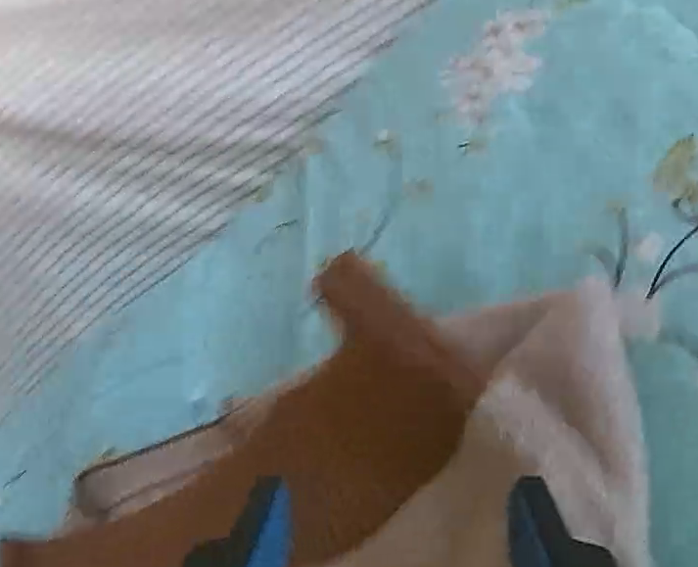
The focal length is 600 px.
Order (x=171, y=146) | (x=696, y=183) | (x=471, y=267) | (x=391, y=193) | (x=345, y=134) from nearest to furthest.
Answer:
(x=696, y=183) → (x=471, y=267) → (x=391, y=193) → (x=345, y=134) → (x=171, y=146)

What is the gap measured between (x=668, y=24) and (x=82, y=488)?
398 millimetres

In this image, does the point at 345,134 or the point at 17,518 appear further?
the point at 17,518

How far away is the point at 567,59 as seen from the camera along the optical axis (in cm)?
21.3

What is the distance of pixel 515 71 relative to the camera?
233mm

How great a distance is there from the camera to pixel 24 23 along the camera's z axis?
0.337 metres

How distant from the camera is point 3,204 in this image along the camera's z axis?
410mm

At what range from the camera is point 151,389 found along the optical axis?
353mm

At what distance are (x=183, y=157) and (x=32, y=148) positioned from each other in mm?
114

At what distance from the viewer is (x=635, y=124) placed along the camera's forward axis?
0.175 meters

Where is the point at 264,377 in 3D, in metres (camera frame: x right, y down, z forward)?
(-0.040, 0.044, 0.281)

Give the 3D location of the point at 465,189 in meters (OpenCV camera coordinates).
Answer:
(0.043, -0.035, 0.222)

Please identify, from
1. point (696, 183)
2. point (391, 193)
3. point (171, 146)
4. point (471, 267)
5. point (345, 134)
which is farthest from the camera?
point (171, 146)

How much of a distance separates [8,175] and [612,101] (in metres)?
0.401

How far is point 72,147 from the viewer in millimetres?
389

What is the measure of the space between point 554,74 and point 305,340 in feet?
0.496

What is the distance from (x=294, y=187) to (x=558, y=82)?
0.557 ft

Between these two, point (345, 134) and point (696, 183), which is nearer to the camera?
point (696, 183)

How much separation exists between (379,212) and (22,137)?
0.933 ft

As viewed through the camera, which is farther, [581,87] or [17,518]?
[17,518]

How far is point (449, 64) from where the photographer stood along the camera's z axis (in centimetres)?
27.2

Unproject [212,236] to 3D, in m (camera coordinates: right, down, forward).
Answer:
(-0.092, -0.032, 0.402)

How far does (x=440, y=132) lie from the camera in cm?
25.2
